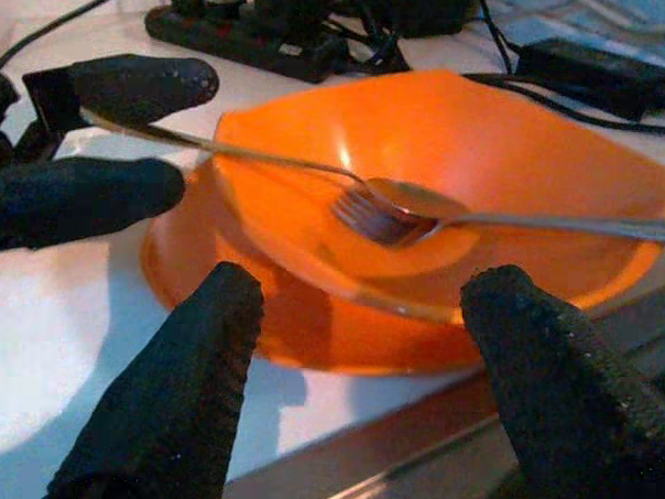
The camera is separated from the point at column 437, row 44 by 20 inches.
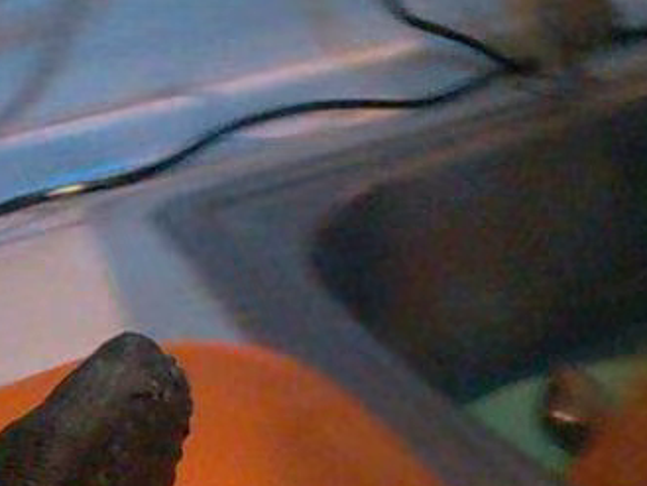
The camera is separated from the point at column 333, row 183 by 15 inches.
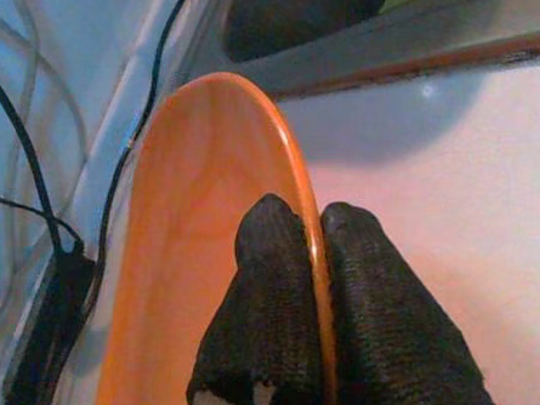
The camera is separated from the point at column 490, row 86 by 6 inches.
